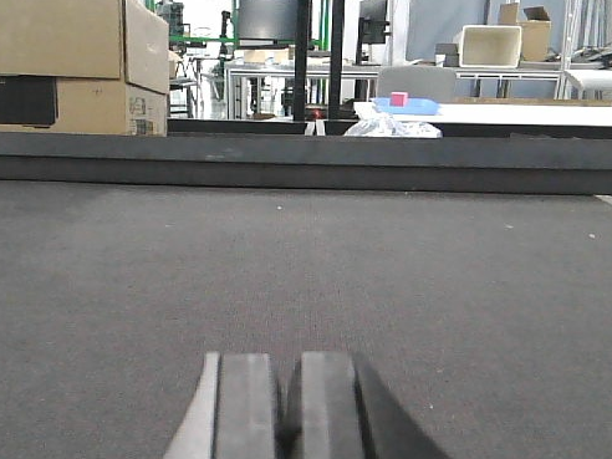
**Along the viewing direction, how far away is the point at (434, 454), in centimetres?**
8.8 cm

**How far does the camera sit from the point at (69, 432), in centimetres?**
37.1 cm

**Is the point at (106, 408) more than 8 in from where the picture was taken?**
Yep

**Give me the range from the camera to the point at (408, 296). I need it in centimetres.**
57.8 cm

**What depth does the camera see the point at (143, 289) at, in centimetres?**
57.8 cm

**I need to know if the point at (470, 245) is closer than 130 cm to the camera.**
Yep

